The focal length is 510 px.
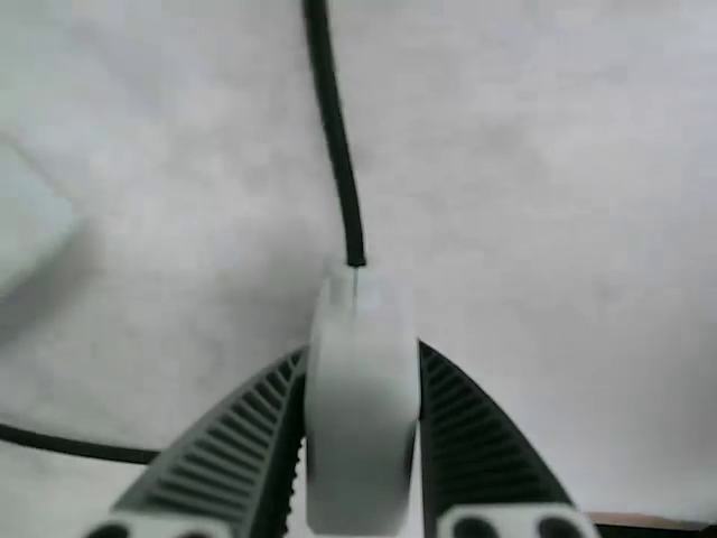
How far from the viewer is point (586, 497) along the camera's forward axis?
0.173 metres

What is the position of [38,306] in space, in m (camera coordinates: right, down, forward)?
(-0.067, 0.009, 0.110)

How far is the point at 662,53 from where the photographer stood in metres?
0.091

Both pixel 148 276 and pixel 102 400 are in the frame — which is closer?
pixel 148 276

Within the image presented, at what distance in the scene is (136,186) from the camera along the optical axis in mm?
95

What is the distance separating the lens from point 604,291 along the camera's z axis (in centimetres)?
12.1

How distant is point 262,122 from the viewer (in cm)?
9.0

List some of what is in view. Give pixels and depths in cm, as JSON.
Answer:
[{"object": "white two-prong plug", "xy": [361, 416], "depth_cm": 10.2}, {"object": "table", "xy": [560, 168], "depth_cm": 10.2}]

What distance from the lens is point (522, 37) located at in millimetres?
87

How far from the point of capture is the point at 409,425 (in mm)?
102

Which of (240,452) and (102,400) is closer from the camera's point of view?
(240,452)

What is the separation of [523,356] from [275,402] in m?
0.066

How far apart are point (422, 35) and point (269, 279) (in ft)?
0.186

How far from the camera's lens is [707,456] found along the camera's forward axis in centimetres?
16.8

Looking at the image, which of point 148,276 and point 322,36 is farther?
point 148,276

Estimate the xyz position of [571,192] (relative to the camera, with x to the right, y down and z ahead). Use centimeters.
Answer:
(4.6, -1.4, 10.5)

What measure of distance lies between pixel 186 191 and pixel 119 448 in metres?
0.085

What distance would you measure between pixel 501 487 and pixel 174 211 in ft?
0.251
